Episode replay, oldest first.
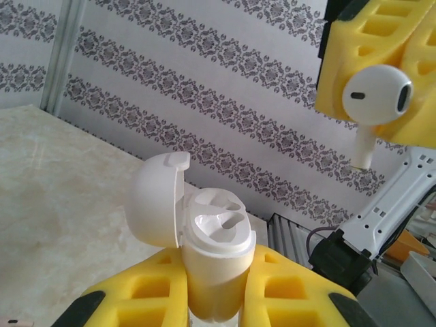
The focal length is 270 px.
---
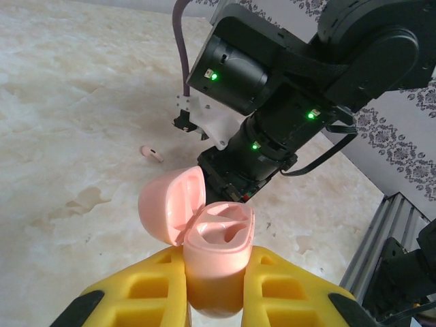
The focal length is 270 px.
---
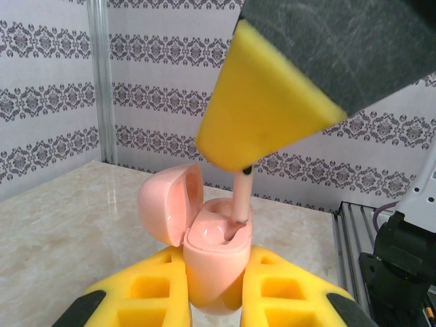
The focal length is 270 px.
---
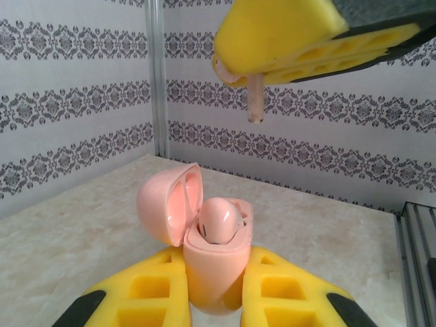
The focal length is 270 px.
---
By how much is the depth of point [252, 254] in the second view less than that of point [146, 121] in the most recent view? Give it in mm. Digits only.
797
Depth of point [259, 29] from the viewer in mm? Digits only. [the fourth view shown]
82
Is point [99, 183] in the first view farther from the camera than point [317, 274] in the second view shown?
yes
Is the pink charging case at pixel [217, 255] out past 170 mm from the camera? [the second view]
no
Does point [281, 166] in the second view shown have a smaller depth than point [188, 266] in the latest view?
no
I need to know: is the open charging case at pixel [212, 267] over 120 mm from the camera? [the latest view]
no
